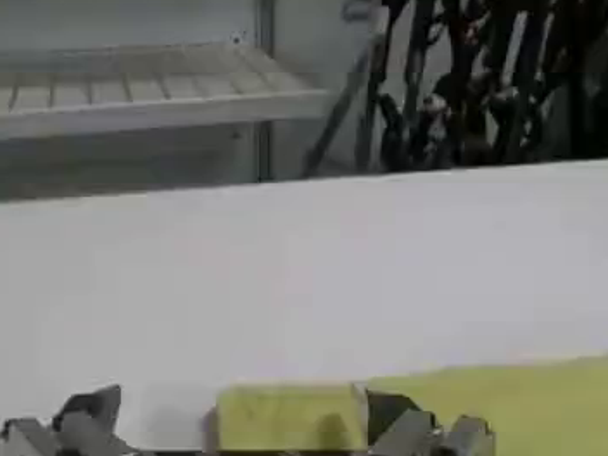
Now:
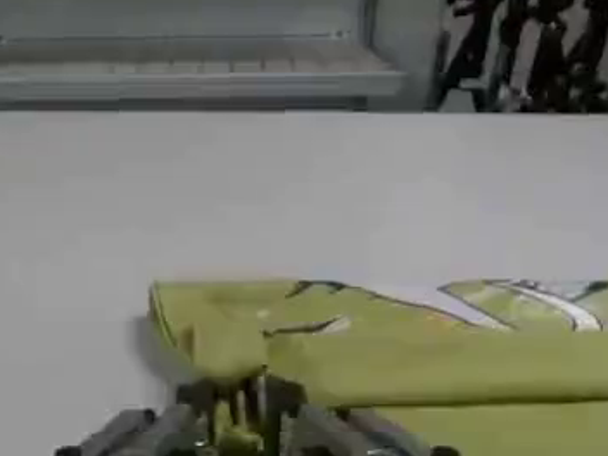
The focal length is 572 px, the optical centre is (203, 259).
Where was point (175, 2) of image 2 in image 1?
[40, 10]
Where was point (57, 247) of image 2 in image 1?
out of view
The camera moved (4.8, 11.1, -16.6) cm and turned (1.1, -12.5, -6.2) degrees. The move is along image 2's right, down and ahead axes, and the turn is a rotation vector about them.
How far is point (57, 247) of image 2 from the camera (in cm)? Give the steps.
Same point in image 1: out of view, so can't triangulate
Estimated depth: about 32.2 cm
